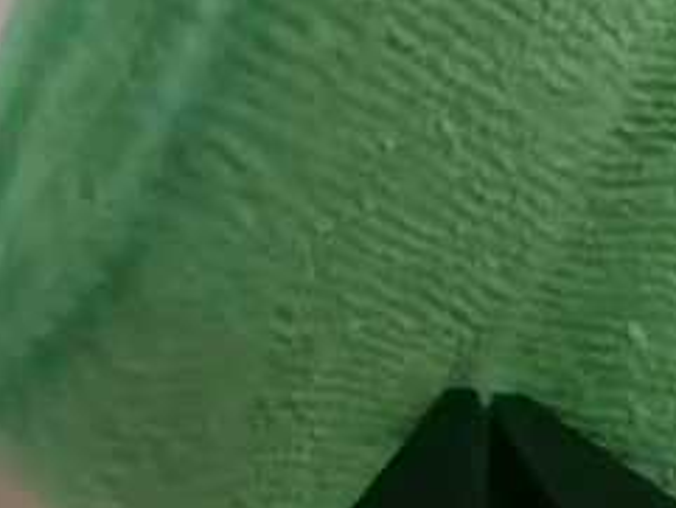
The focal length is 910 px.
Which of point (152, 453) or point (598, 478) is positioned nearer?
point (598, 478)

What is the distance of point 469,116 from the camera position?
0.360 feet

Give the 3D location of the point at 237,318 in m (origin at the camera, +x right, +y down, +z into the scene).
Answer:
(-0.013, 0.009, 0.122)

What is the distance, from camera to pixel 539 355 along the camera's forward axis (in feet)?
0.363

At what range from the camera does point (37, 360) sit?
135 mm

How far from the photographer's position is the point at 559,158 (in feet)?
0.363

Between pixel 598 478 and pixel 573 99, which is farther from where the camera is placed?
pixel 573 99

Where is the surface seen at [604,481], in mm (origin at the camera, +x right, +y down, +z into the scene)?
(24, 20, 79)

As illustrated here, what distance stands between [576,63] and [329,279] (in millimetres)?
41

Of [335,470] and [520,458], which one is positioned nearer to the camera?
[520,458]

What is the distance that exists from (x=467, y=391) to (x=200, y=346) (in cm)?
3.8

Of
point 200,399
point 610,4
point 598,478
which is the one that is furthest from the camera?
point 200,399

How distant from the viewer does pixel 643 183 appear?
10.7 cm

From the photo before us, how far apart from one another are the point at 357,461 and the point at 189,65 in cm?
5.5

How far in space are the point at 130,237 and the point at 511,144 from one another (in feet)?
0.170

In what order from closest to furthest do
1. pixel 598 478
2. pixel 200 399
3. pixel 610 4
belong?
pixel 598 478
pixel 610 4
pixel 200 399

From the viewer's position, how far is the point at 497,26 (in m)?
0.106

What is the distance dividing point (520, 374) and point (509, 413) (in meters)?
0.015

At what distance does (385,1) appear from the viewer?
4.19 inches

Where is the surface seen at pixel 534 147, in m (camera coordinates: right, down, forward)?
(0.024, -0.013, 0.110)

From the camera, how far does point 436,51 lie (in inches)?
4.23

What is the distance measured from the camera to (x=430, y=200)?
11.3cm
